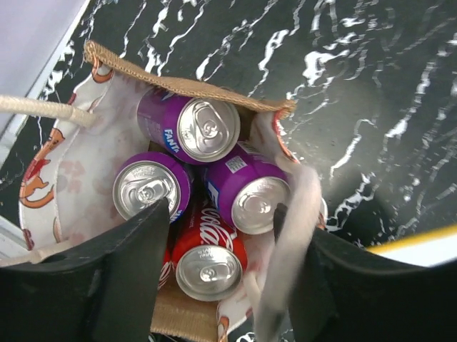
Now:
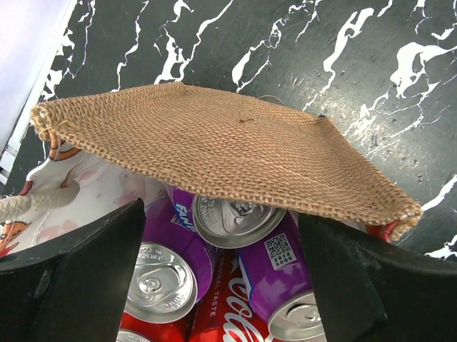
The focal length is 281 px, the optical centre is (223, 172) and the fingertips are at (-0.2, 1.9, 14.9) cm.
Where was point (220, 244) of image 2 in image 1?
[195, 158]
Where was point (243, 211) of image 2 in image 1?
[210, 135]
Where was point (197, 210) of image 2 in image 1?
[180, 132]
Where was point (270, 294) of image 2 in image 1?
[231, 190]
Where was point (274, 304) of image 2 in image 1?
[234, 195]
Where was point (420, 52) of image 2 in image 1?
[319, 57]
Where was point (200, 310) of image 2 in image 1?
[182, 228]
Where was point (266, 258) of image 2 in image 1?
[227, 170]
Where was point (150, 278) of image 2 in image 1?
[145, 190]
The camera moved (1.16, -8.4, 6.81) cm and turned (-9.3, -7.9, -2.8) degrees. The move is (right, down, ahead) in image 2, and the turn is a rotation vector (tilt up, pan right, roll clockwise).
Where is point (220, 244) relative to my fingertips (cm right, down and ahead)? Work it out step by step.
Same point in image 1: (195, 158)
Lens distortion: small
Corrected for the turn = (195, 158) rotated by (9.3, 7.9, 2.8) degrees = (236, 111)
Disparity in y = 111 − 244 = -133 px
Pixels from centre = 111 − 172 = -61 px
Depth = (focal length × move down − pixels from centre × move ahead) ÷ disparity = (281 × (-8.4) − (-61) × 6.81) ÷ (-133) = (-2360.4 − (-415.41)) ÷ (-133) = -1944.99 ÷ (-133) = 14.6 cm
Right of the camera = (x − centre x) × depth ÷ focal length = (220 − 223) × 14.6 ÷ 281 = -0.2 cm
Down from the camera = (y − centre y) × depth ÷ focal length = (244 − 172) × 14.6 ÷ 281 = 3.7 cm
Offset = (right, down, depth) − fingertips = (-0.2, 3.7, 14.6) − (-0.2, 1.9, 14.9) = (0.0, 1.8, -0.3) cm
Between the fingers? yes
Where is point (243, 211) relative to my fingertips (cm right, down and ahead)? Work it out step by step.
Same point in image 1: (210, 135)
Lens distortion: small
Corrected for the turn = (210, 135) rotated by (9.3, 7.9, 2.8) degrees = (252, 87)
Disparity in y = 87 − 211 = -124 px
Pixels from centre = 87 − 172 = -85 px
Depth = (focal length × move down − pixels from centre × move ahead) ÷ disparity = (281 × (-8.4) − (-85) × 6.81) ÷ (-124) = (-2360.4 − (-578.85)) ÷ (-124) = -1781.55 ÷ (-124) = 14.4 cm
Right of the camera = (x − centre x) × depth ÷ focal length = (243 − 223) × 14.4 ÷ 281 = 1.0 cm
Down from the camera = (y − centre y) × depth ÷ focal length = (211 − 172) × 14.4 ÷ 281 = 2.0 cm
Offset = (right, down, depth) − fingertips = (1.0, 2.0, 14.4) − (-0.2, 1.9, 14.9) = (1.2, 0.1, -0.5) cm
Between the fingers? yes
